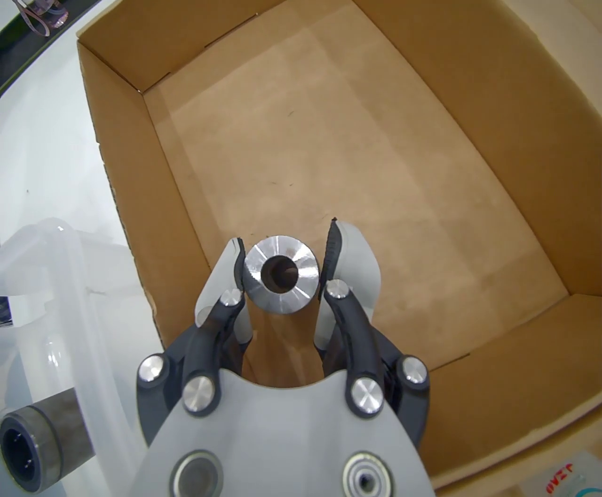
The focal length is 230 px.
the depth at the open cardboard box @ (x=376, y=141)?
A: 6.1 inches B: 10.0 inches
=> A
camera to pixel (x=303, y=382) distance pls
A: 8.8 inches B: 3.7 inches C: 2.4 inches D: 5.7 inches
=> D
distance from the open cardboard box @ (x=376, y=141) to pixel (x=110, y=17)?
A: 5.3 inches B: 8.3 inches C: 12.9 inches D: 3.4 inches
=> B
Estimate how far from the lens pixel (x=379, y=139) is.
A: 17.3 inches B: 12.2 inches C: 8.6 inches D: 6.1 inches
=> D
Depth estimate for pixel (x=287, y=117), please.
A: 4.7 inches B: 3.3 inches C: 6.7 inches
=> C
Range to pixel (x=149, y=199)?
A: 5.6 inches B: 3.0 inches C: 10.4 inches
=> A
